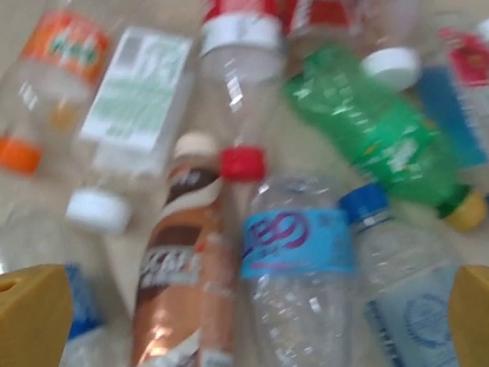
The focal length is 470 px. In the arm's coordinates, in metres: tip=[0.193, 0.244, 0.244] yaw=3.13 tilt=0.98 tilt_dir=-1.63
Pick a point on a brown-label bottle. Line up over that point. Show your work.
Brown-label bottle: pixel (182, 352)
Going straight down, the gripper lands at: (238, 348)
Offset right in the image ~ -0.029 m
Offset up in the image ~ -0.005 m
Image right, in the arm's axes = (cos(yaw), sin(yaw)) = (cos(3.13), sin(3.13)) = (-1.000, 0.012)
Image up, in the arm's axes = (-sin(yaw), cos(yaw)) = (-0.012, -1.000)
Move = offset right * image right + offset up * image up = -0.029 * (-1.000, 0.012) + (-0.005) * (-0.012, -1.000) = (0.029, 0.005) m
Goal = tip + move = (0.193, 0.244) + (0.029, 0.005) = (0.222, 0.249) m
Length of the move = sqrt(0.029**2 + 0.005**2) = 0.029 m
Lined up to begin with (within 0.02 m)? 0.029 >= 0.02, so no
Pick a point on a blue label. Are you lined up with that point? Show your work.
Blue label: pixel (308, 240)
Going straight down, the gripper lands at: (238, 348)
Offset right in the image ~ 0.039 m
Offset up in the image ~ 0.055 m
Image right, in the arm's axes = (cos(yaw), sin(yaw)) = (cos(3.13), sin(3.13)) = (-1.000, 0.012)
Image up, in the arm's axes = (-sin(yaw), cos(yaw)) = (-0.012, -1.000)
Move = offset right * image right + offset up * image up = 0.039 * (-1.000, 0.012) + 0.055 * (-0.012, -1.000) = (-0.040, -0.055) m
Goal = tip + move = (0.193, 0.244) + (-0.040, -0.055) = (0.153, 0.189) m
Length of the move = sqrt((-0.040)**2 + (-0.055)**2) = 0.068 m
Lined up (within 0.02 m)? 0.068 >= 0.02, so no
